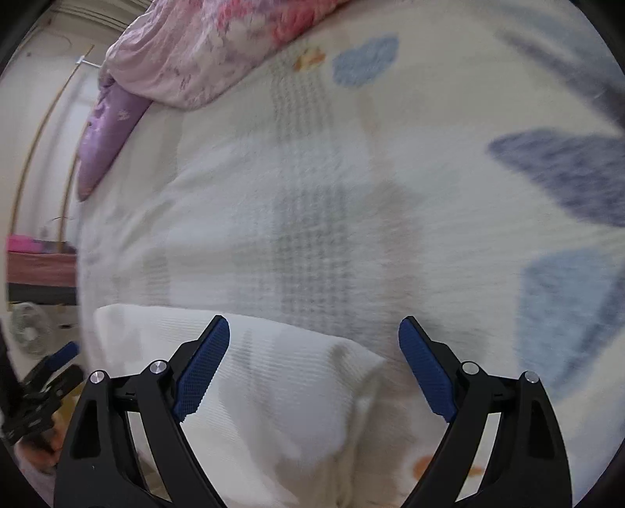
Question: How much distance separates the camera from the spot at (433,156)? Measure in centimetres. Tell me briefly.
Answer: The z-distance from the camera to the spot at (433,156) is 13.0 cm.

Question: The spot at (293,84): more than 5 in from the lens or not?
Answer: Yep.

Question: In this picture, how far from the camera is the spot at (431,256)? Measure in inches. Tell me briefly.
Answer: The estimated depth of the spot at (431,256) from the camera is 5.1 in.

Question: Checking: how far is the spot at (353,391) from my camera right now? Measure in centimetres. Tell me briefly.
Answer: The spot at (353,391) appears at a camera distance of 12.3 cm.

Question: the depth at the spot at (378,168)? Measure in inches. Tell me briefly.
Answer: The spot at (378,168) appears at a camera distance of 5.8 in.

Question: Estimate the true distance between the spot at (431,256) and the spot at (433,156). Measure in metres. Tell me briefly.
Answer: Measured point to point, the spot at (431,256) and the spot at (433,156) are 0.064 m apart.

